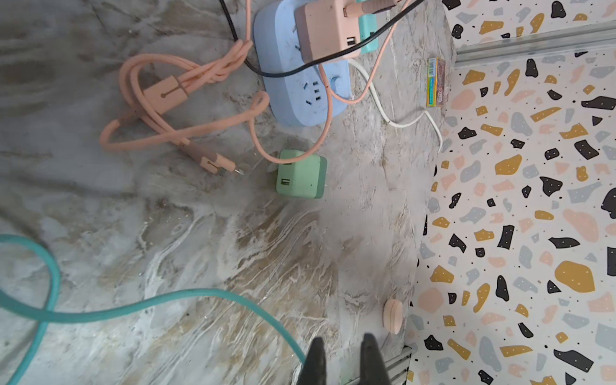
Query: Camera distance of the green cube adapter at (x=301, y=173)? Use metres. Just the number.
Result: 0.265
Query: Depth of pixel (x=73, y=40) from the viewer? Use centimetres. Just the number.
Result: 16.1
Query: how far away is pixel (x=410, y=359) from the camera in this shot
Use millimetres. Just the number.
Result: 661
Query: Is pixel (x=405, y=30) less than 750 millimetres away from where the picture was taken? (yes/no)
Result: yes
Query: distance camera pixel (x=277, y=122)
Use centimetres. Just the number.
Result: 26.9
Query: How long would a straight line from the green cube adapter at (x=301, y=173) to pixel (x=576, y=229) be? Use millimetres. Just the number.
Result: 630
